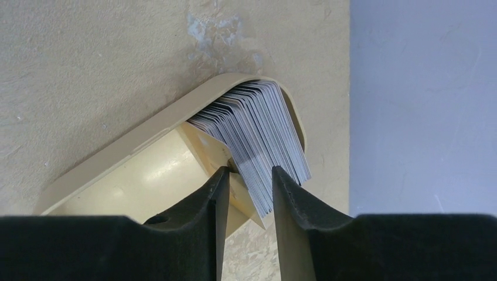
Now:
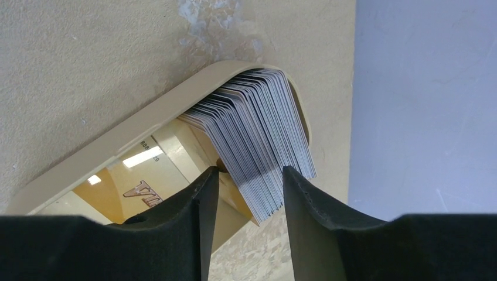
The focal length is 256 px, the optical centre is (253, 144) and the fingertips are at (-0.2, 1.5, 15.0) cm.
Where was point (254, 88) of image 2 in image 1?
[250, 97]
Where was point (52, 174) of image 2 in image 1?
[77, 171]
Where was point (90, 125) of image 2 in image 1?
[110, 129]
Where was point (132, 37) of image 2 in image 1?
[147, 53]
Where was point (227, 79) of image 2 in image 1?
[227, 89]
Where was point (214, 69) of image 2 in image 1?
[216, 81]
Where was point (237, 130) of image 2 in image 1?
[236, 134]
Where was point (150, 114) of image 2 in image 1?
[161, 119]
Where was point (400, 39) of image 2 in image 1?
[394, 52]
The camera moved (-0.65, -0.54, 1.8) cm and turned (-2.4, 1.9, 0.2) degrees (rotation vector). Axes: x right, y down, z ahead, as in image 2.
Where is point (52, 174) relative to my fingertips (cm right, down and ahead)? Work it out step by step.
Same point in image 1: (77, 171)
Lens distortion: small
With the camera's turn undone = (77, 171) rotated by (2.4, -1.9, -0.2) degrees = (65, 161)
Disparity in x = 65 - 52 = 13 px
Pixels from centre = 65 - 253 = -188 px
Depth = (focal length × move right - pixels from centre × move ahead) / disparity = (256 × (-0.65) - (-188) × 1.8) / 13 = (-166.4 - (-338.4)) / 13 = 172 / 13 = 13.2 cm
Right of the camera = (x - centre x) × depth / focal length = (52 - 253) × 13.2 / 256 = -10.4 cm
Down from the camera = (y - centre y) × depth / focal length = (174 - 144) × 13.2 / 256 = 1.5 cm
From the fingertips = (right, down, depth) - fingertips = (-10.4, 1.5, 13.2) - (-0.2, 1.5, 15.0) = (-10.2, 0.0, -1.8) cm
Would closing now pinch that exact spot? no
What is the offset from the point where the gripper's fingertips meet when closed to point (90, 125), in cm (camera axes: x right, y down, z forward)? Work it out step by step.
Same point in image 1: (110, 129)
Lens distortion: small
With the camera's turn undone = (110, 129) rotated by (2.4, -1.9, -0.2) degrees = (98, 118)
Disparity in x = 98 - 90 = 8 px, too small to triangulate
Depth by eye ≈ 14.6 cm
Right of the camera = (x - centre x) × depth / focal length = (90 - 253) × 14.6 / 256 = -9.3 cm
Down from the camera = (y - centre y) × depth / focal length = (125 - 144) × 14.6 / 256 = -1.1 cm
From the fingertips = (right, down, depth) - fingertips = (-9.3, -1.1, 14.6) - (-0.2, 1.5, 15.0) = (-9.1, -2.6, -0.4) cm
Would closing now pinch that exact spot? no
